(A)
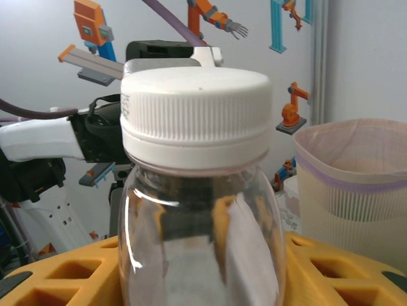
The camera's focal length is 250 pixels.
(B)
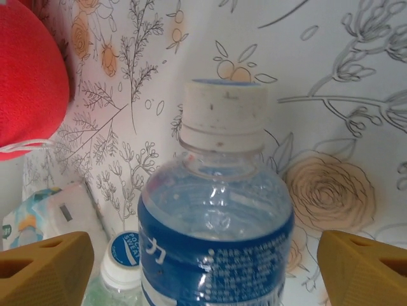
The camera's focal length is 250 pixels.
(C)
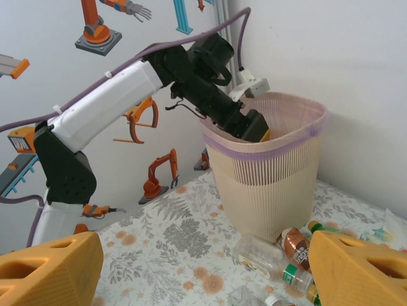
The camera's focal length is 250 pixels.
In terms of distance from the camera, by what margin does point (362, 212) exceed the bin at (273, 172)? 6.3 inches
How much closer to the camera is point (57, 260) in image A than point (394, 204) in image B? 1.0 inches
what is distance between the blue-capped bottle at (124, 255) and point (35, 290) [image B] 3.8 inches
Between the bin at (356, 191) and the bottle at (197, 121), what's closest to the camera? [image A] The bottle
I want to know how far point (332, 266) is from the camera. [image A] 2.8 inches
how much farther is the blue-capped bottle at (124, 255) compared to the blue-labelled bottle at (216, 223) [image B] 3.0 inches
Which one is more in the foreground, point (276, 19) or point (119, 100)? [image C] Point (119, 100)
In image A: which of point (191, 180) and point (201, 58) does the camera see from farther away Point (201, 58)
